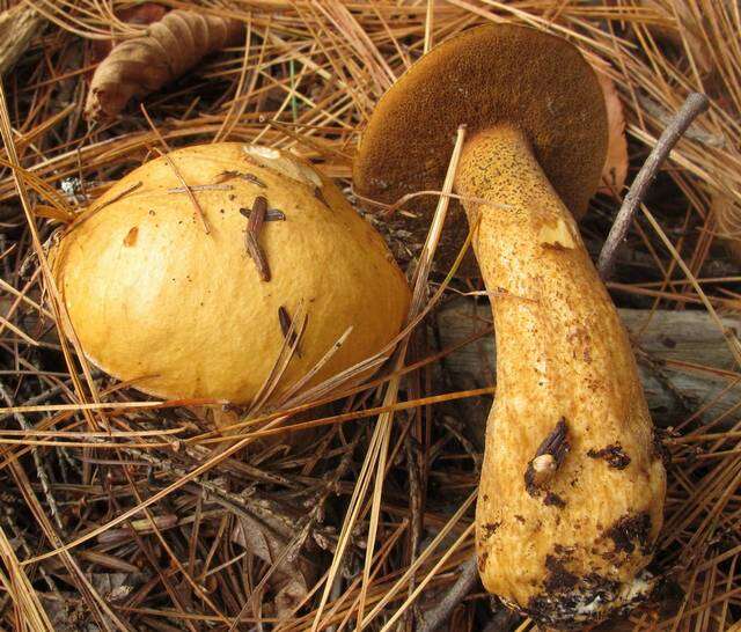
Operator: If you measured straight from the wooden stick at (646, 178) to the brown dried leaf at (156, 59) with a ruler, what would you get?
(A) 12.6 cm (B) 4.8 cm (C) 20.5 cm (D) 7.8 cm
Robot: (A)
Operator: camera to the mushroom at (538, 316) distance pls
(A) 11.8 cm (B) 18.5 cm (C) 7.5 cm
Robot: (B)
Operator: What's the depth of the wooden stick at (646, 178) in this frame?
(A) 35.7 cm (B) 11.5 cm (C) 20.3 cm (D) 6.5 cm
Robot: (C)
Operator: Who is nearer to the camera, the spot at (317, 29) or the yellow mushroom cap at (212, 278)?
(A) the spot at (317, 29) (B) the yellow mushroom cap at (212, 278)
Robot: (B)
